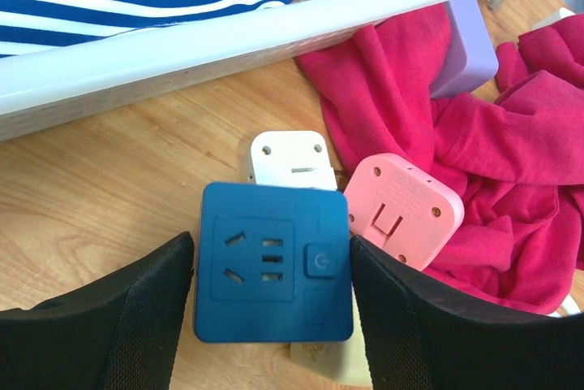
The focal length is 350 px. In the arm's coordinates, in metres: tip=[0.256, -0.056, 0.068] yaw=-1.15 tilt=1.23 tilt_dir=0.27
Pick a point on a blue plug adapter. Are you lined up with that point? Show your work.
Blue plug adapter: pixel (274, 283)
Spot straight below the gripper: (270, 242)
Offset right in the image: about -0.008 m
Offset up in the image: about -0.020 m
Image right, in the arm's axes = (cos(yaw), sin(yaw)) = (cos(-1.15), sin(-1.15)) = (0.408, -0.913)
Image up, in the arm's axes = (-sin(yaw), cos(yaw)) = (0.913, 0.408)
Move = offset right * image right + offset up * image up = -0.008 * (0.408, -0.913) + (-0.020) * (0.913, 0.408) = (-0.022, -0.001) m
Goal = tip + move = (0.256, -0.056) + (-0.022, -0.001) = (0.234, -0.057) m
Length of the move = sqrt((-0.022)^2 + (-0.001)^2) = 0.022 m
Lined up (within 0.02 m)? 0.022 >= 0.02, so no
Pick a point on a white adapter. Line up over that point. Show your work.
White adapter: pixel (288, 160)
Spot straight below the gripper: (270, 242)
Offset right in the image: about 0.027 m
Offset up in the image: about 0.060 m
Image right, in the arm's axes = (cos(yaw), sin(yaw)) = (cos(-1.15), sin(-1.15)) = (0.408, -0.913)
Image up, in the arm's axes = (-sin(yaw), cos(yaw)) = (0.913, 0.408)
Move = offset right * image right + offset up * image up = 0.027 * (0.408, -0.913) + 0.060 * (0.913, 0.408) = (0.066, 0.000) m
Goal = tip + move = (0.256, -0.056) + (0.066, 0.000) = (0.322, -0.056) m
Length of the move = sqrt(0.066^2 + 0.000^2) = 0.066 m
Lined up already (within 0.02 m)? 0.066 >= 0.02, so no
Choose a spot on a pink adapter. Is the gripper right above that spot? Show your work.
Pink adapter: pixel (405, 207)
Spot straight below the gripper: (270, 242)
Offset right in the image: about 0.086 m
Offset up in the image: about 0.030 m
Image right, in the arm's axes = (cos(yaw), sin(yaw)) = (cos(-1.15), sin(-1.15)) = (0.408, -0.913)
Image up, in the arm's axes = (-sin(yaw), cos(yaw)) = (0.913, 0.408)
Move = offset right * image right + offset up * image up = 0.086 * (0.408, -0.913) + 0.030 * (0.913, 0.408) = (0.062, -0.066) m
Goal = tip + move = (0.256, -0.056) + (0.062, -0.066) = (0.318, -0.122) m
Length of the move = sqrt(0.062^2 + (-0.066)^2) = 0.091 m
Lined up (within 0.02 m)? 0.091 >= 0.02, so no
